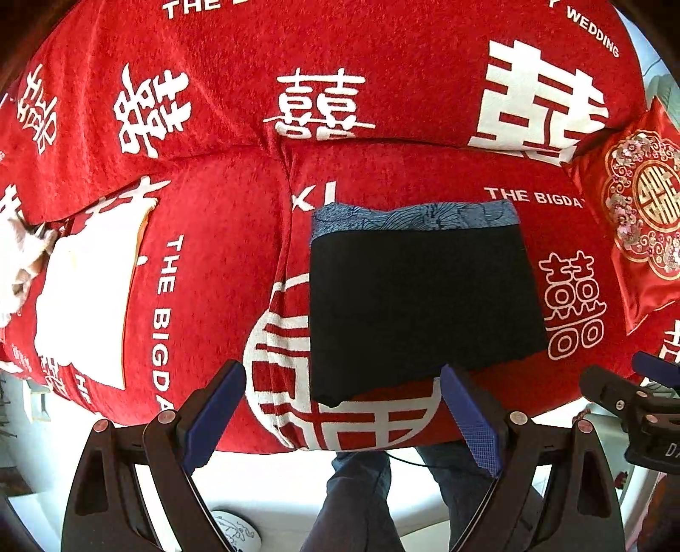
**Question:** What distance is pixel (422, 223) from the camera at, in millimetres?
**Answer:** 288 millimetres

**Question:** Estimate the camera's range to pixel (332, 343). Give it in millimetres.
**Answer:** 251 millimetres

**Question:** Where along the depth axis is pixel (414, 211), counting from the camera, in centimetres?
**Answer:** 28.1 centimetres

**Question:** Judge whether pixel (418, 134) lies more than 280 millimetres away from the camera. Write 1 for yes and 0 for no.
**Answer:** 1

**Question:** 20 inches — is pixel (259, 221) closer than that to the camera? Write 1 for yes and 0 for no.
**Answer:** 1

